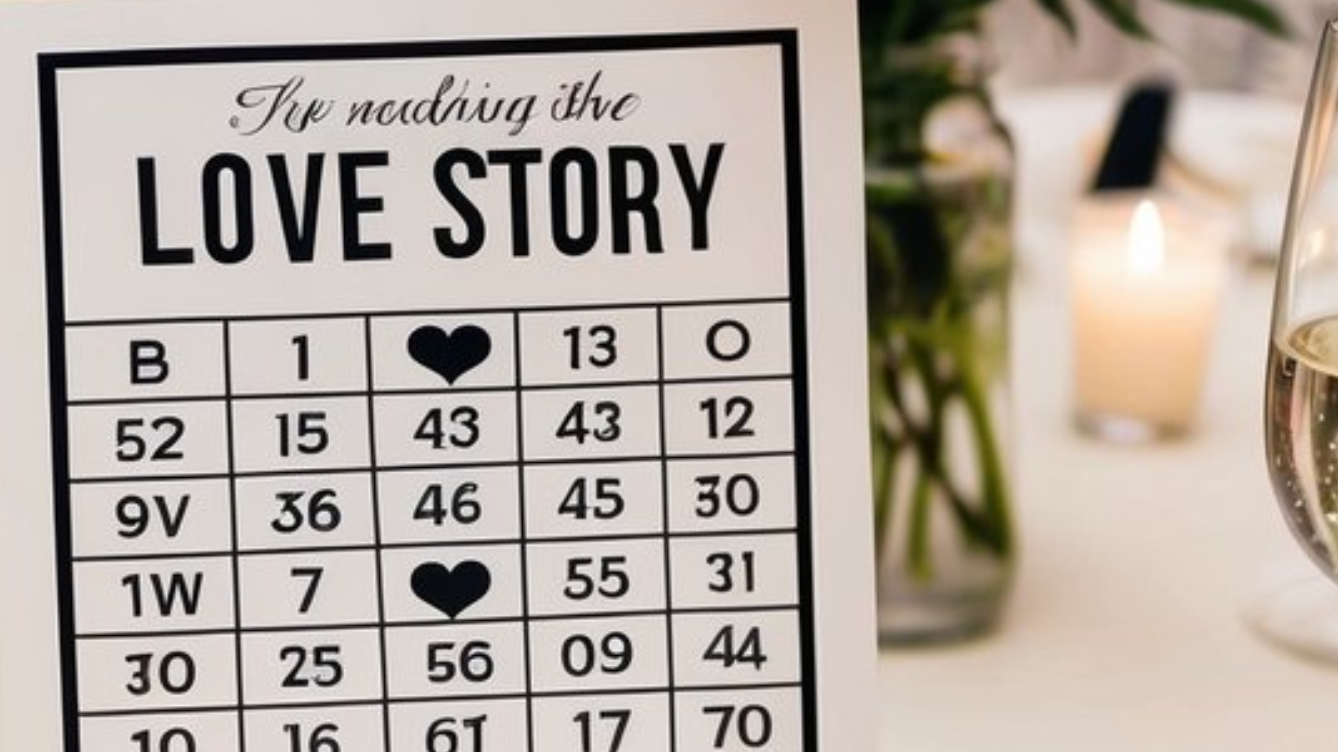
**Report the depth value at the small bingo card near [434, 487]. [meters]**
0.964

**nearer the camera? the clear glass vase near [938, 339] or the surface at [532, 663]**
surface at [532, 663]

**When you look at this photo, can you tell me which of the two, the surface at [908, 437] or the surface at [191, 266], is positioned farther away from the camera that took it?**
surface at [908, 437]

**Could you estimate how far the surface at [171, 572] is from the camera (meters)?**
0.960

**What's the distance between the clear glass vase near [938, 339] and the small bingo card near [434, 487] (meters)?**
0.209

